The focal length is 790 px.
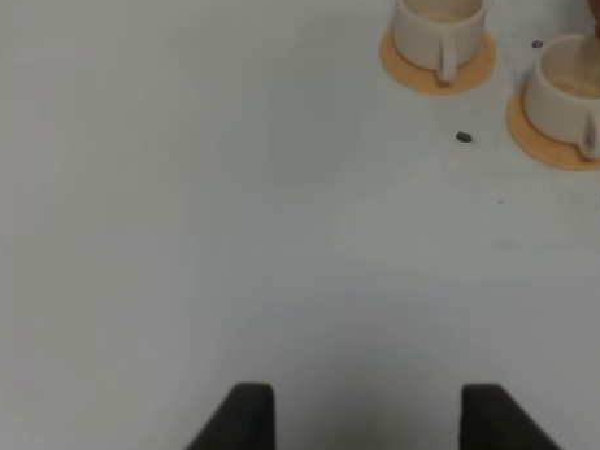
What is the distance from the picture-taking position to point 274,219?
45.8 cm

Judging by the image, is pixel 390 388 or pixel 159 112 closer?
pixel 390 388

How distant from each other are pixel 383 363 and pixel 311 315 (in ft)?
0.15

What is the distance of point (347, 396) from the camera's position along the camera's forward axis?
38.7 centimetres

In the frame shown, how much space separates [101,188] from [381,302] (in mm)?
183

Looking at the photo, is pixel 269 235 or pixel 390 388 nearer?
pixel 390 388

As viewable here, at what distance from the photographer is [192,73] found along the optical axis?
53.7 centimetres

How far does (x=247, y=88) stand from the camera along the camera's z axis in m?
0.53

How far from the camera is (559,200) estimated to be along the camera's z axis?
1.492 ft

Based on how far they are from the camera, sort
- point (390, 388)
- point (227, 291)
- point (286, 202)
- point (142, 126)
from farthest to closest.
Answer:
point (142, 126) → point (286, 202) → point (227, 291) → point (390, 388)

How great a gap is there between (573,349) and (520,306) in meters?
0.03

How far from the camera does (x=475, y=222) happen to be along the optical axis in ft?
1.47

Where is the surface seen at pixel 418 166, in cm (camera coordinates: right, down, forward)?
(7.2, -3.6, 47.7)

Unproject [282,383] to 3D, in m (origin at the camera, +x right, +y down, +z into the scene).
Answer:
(-0.009, 0.078, 0.394)

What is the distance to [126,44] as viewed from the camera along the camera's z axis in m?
0.56

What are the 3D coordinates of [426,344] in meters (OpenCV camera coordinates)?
(0.065, 0.061, 0.402)

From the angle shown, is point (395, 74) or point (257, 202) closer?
point (257, 202)

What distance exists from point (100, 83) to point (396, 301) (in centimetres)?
25.6

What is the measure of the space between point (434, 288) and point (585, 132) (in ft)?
0.45

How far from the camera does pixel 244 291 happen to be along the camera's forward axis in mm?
430

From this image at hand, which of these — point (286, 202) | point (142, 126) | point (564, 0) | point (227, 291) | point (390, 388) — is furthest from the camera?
point (564, 0)

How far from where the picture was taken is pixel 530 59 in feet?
1.73

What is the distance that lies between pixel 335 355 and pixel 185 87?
0.734 ft
